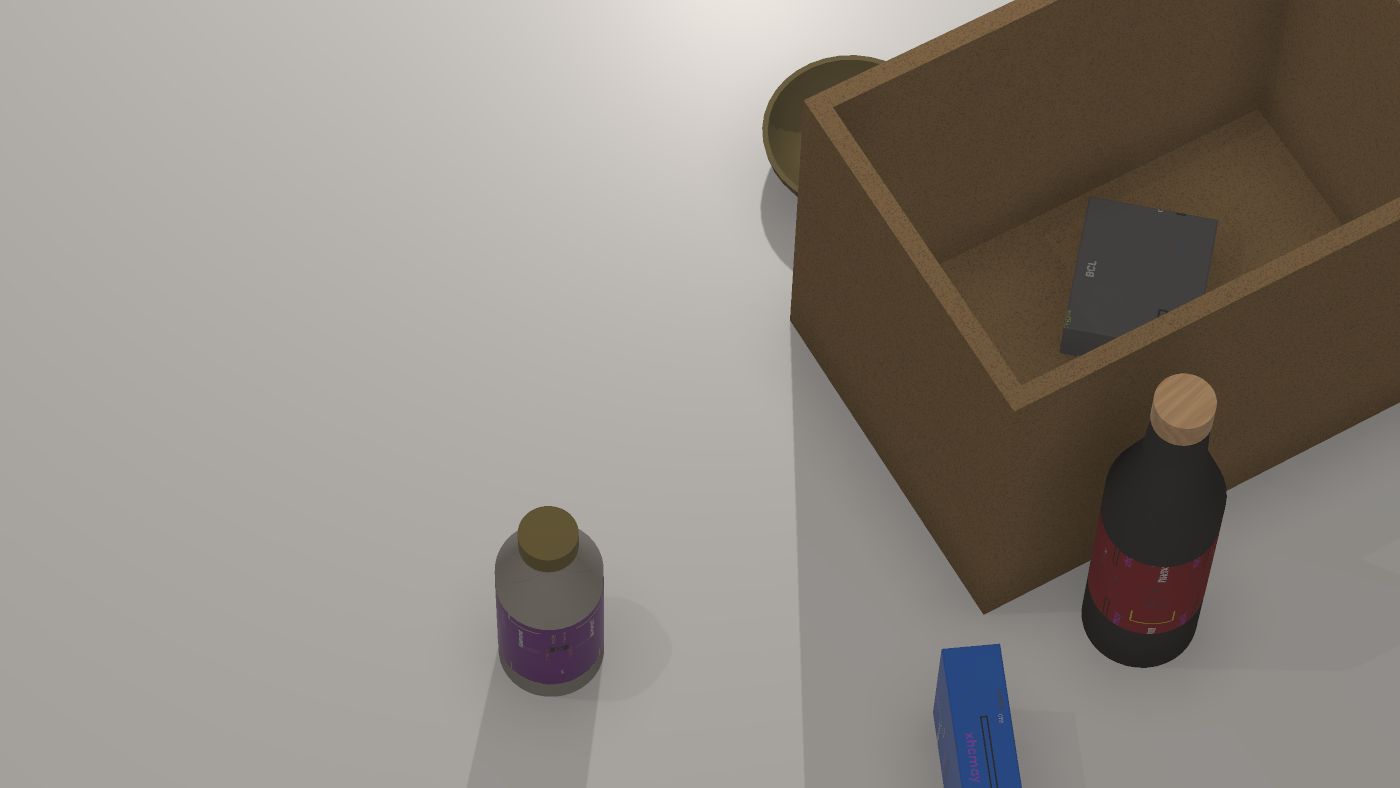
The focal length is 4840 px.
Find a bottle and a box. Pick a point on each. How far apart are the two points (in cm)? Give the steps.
Bottle: at (550, 604), depth: about 238.7 cm
Box: at (1133, 270), depth: about 256.0 cm
Offset across the image: about 34.7 cm
Depth offset = 256.0 - 238.7 = 17.3 cm
Straight-line distance = sqrt(offset across the image^2 + depth offset^2) = sqrt(34.7^2 + 17.3^2) = 38.8 cm
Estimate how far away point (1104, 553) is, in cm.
240.7
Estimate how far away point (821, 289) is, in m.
2.502
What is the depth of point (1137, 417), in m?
2.389
